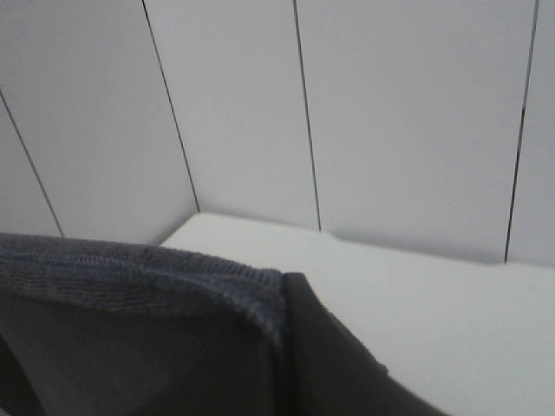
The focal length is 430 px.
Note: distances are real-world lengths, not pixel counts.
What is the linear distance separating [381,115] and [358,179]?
0.451 ft

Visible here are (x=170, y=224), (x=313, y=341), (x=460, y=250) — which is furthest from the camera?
(x=170, y=224)

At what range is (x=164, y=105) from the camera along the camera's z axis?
93.7cm

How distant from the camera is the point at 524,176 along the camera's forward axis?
68.4cm

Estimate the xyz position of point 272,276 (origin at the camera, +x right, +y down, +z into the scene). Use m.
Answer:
(-0.001, 0.022, 0.113)

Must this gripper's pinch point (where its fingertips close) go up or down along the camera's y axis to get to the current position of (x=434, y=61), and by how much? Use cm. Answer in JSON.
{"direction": "up", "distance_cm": 22.8}

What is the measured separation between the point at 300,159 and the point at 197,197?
0.321 m

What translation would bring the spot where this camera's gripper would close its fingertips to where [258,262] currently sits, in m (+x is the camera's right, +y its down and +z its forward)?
(-0.039, 0.109, 0.759)

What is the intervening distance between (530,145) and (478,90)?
115 millimetres

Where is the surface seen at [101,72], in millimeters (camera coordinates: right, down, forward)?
(-321, -221, 799)

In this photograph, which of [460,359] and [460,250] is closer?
[460,359]

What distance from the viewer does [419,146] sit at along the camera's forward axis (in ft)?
2.397

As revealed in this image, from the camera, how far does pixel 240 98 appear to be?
84.3 centimetres

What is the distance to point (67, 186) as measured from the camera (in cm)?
78.5

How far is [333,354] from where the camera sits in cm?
7.8

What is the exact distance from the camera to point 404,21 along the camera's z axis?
64.3 centimetres

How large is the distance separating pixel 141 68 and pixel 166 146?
0.573 feet

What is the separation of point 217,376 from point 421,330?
682 millimetres

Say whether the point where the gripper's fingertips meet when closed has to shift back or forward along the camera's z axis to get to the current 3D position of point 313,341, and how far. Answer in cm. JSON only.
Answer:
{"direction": "back", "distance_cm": 3.8}

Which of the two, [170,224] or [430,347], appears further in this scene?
[170,224]

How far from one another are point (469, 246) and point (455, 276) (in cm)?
6.3

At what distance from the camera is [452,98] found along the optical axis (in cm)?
66.8

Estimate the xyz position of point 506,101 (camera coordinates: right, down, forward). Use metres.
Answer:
(0.334, -0.133, 0.638)

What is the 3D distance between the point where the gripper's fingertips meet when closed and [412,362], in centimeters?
59.8

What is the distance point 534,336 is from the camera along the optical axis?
2.101ft

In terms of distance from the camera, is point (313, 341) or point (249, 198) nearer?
point (313, 341)

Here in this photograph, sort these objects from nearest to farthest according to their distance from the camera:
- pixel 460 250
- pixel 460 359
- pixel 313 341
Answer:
pixel 313 341
pixel 460 359
pixel 460 250
